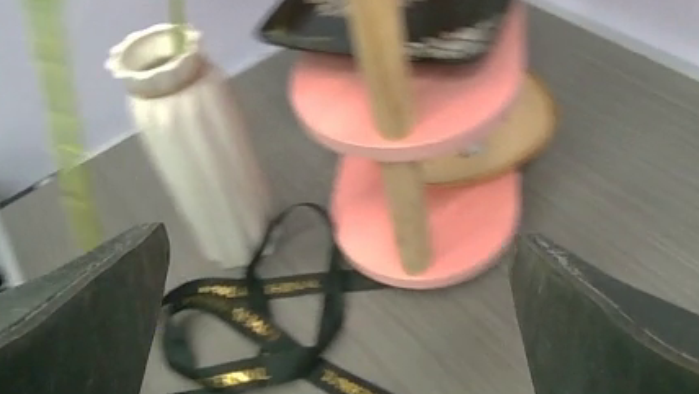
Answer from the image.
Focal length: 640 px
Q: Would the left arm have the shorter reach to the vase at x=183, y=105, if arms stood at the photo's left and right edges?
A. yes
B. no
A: A
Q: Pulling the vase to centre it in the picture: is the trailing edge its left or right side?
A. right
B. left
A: B
